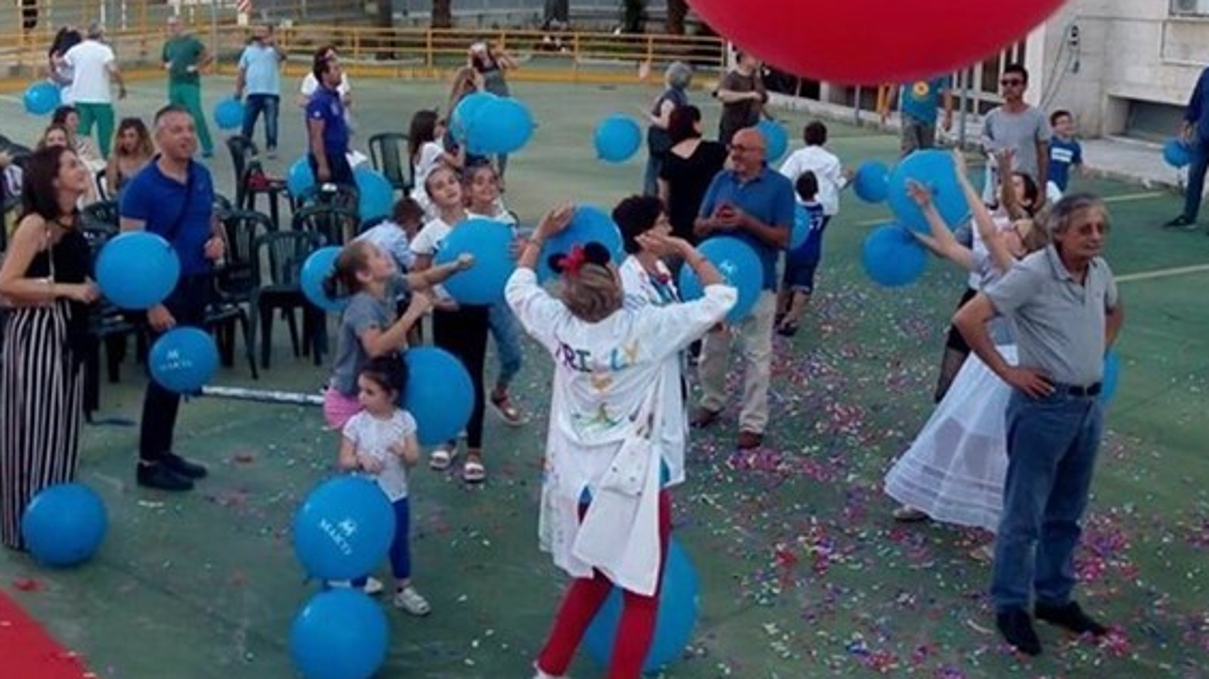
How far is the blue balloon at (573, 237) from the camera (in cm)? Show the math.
Endpoints: (542, 250), (624, 250)
Real size ~ 30.2 cm
Size in the image = 624 - 542 = 82 px
Focal length ~ 1380 px
Distance from the camera = focal length * real size / size in the image = 1380 * 30.2 / 82 = 508.2 cm
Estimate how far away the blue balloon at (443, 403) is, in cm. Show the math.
Endpoints: (433, 346), (433, 448)
Real size ~ 36.2 cm
Size in the image = 448 - 346 = 102 px
Distance from the camera = focal length * real size / size in the image = 1380 * 36.2 / 102 = 489.8 cm
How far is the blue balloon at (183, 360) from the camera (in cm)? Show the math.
Endpoints: (147, 360), (219, 360)
Real size ~ 29.4 cm
Size in the image = 219 - 147 = 72 px
Distance from the camera = focal length * real size / size in the image = 1380 * 29.4 / 72 = 563.5 cm
